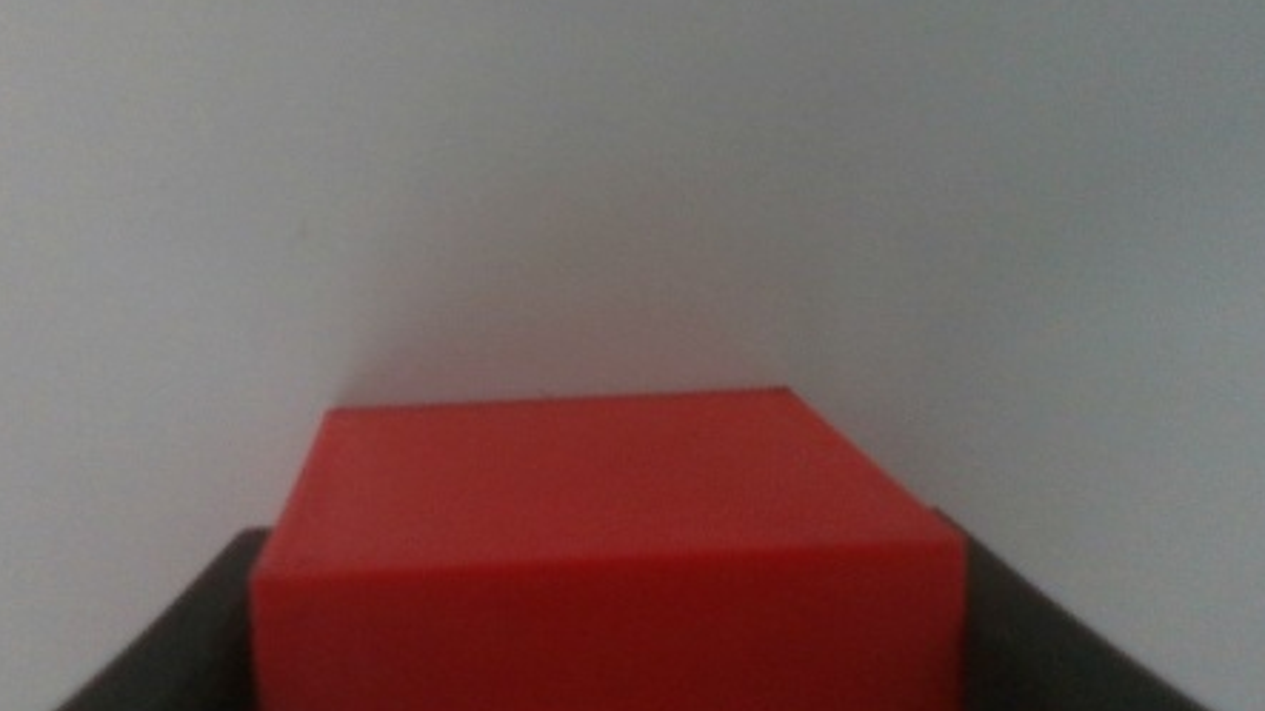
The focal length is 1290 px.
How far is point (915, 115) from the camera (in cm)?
14.8
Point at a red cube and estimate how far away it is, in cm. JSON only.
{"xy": [612, 595], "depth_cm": 9.2}
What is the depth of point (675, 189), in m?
0.147
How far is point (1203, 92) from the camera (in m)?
0.151
